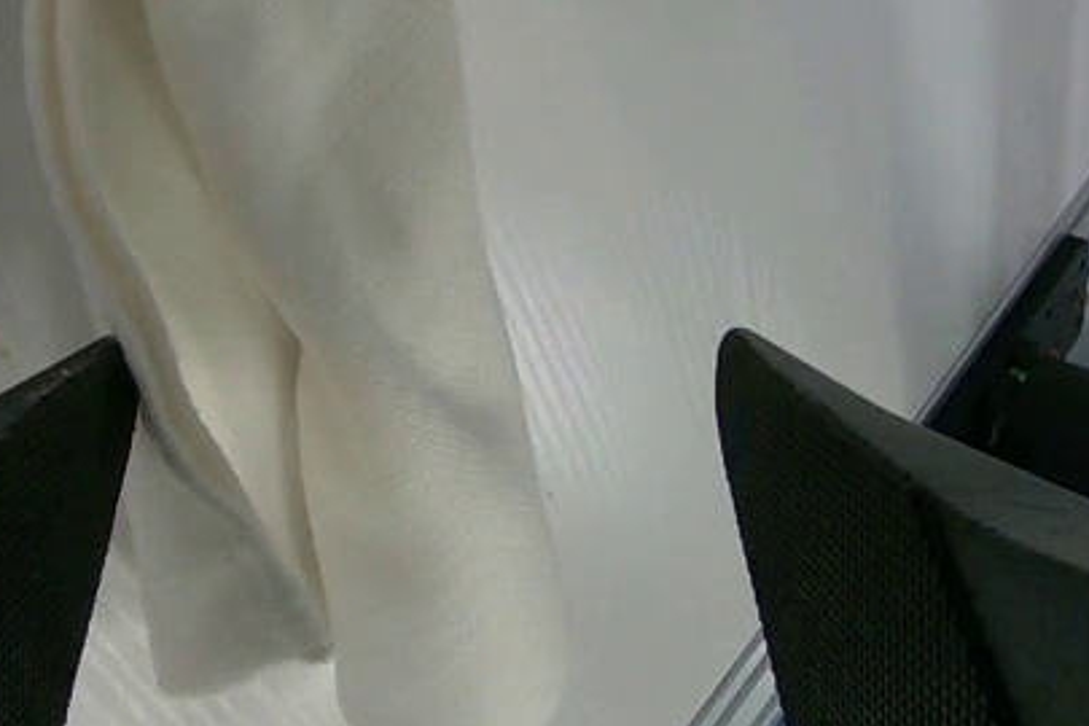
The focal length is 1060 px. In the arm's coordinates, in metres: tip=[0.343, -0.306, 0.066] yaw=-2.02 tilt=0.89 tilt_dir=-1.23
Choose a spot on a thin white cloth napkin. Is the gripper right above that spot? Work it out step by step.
Thin white cloth napkin: pixel (246, 90)
Where the gripper would land: (334, 310)
Offset right in the image ≈ -0.009 m
Offset up in the image ≈ 0.035 m
Image right, in the arm's axes = (cos(yaw), sin(yaw)) = (cos(-2.02), sin(-2.02)) = (-0.434, -0.901)
Image up, in the arm's axes = (-sin(yaw), cos(yaw)) = (0.901, -0.434)
Move = offset right × image right + offset up × image up = -0.009 × (-0.434, -0.901) + 0.035 × (0.901, -0.434) = (0.035, -0.007) m
Target = tip + move = (0.343, -0.306) + (0.035, -0.007) = (0.378, -0.313) m
Distance to move = √(0.035² + (-0.007)²) = 0.036 m
Lined up (within 0.02 m)? 0.036 ≥ 0.02, so no
